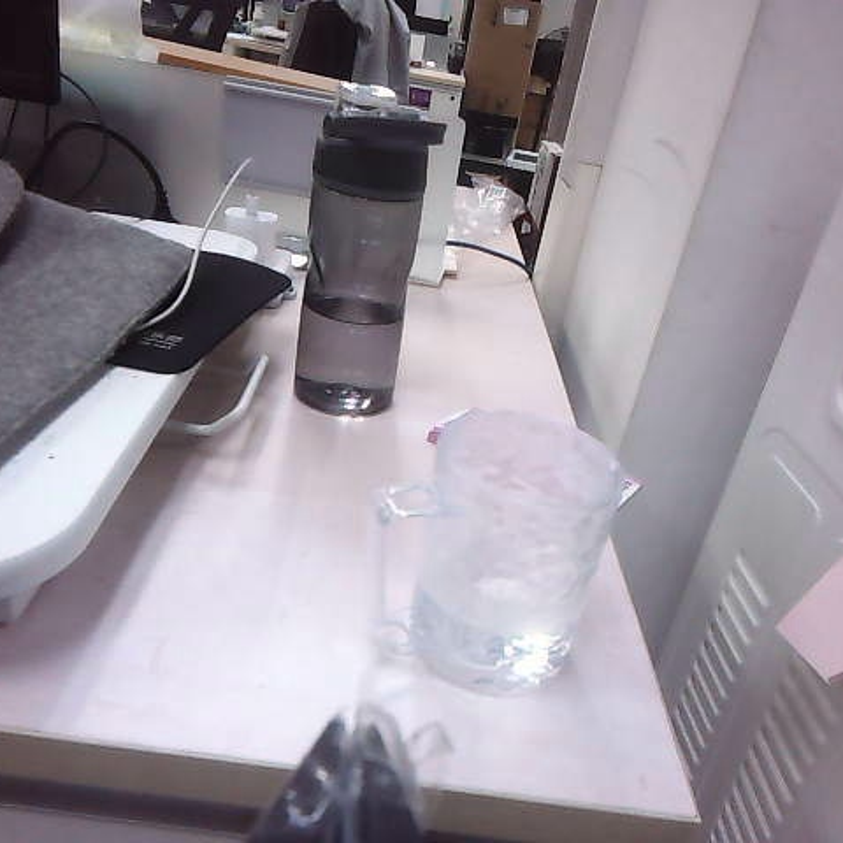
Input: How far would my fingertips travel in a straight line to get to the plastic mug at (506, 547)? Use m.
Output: 0.221 m
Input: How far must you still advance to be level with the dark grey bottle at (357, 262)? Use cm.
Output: 40.2 cm
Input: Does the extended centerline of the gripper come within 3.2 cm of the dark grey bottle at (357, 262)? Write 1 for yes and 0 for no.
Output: 0
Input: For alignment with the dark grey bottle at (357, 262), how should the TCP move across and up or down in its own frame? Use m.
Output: left: 0.035 m, down: 0.068 m
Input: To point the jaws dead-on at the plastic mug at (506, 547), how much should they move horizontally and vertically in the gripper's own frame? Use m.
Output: right: 0.040 m, down: 0.114 m
